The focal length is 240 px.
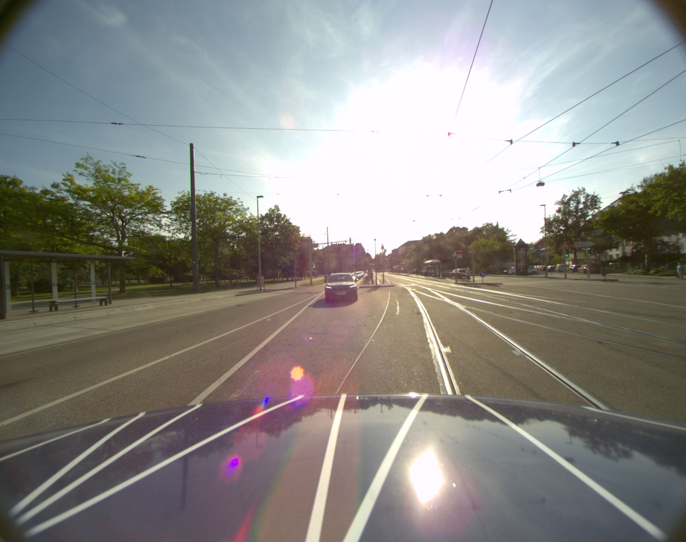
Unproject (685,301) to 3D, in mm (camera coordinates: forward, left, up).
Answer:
(8964, -12699, -1046)

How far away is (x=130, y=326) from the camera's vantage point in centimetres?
867

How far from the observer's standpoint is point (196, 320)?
31.6 ft

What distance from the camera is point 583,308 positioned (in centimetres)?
863

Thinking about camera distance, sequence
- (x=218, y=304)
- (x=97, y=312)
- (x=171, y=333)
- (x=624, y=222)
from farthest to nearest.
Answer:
1. (x=624, y=222)
2. (x=218, y=304)
3. (x=97, y=312)
4. (x=171, y=333)

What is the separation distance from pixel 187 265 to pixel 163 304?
3001 centimetres

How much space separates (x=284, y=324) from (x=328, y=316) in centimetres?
177

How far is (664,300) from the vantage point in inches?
369

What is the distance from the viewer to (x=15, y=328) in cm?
756

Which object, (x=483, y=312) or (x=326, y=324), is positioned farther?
(x=483, y=312)

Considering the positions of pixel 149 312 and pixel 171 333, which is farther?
pixel 149 312

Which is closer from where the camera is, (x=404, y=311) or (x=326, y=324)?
(x=326, y=324)

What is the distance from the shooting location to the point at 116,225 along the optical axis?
20.9m

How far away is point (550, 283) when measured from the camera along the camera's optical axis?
1895 cm

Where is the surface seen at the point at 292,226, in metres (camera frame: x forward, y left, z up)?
(38.77, 8.31, 7.59)

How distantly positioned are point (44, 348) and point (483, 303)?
1444 centimetres

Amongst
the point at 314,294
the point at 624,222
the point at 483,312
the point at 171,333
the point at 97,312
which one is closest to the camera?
the point at 171,333

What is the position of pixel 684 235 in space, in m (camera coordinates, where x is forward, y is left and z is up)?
(35.73, -50.50, 5.68)

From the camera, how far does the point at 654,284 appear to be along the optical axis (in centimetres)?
1482

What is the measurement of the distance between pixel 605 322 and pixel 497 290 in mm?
9659

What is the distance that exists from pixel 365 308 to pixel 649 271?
38881 mm

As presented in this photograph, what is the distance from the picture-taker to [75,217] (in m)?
18.2

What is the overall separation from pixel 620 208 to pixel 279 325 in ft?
137
